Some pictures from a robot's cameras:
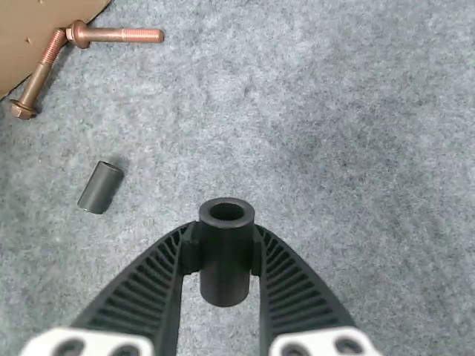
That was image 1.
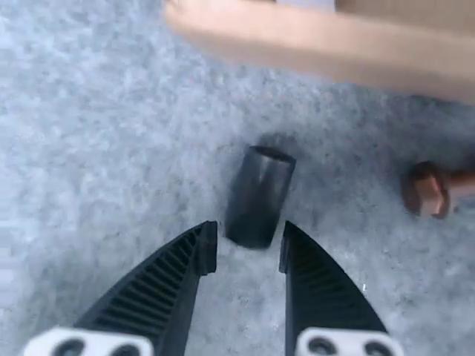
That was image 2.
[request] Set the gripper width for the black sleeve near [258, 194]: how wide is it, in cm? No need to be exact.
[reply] 2
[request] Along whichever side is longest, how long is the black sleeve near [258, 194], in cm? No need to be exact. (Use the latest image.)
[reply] 4
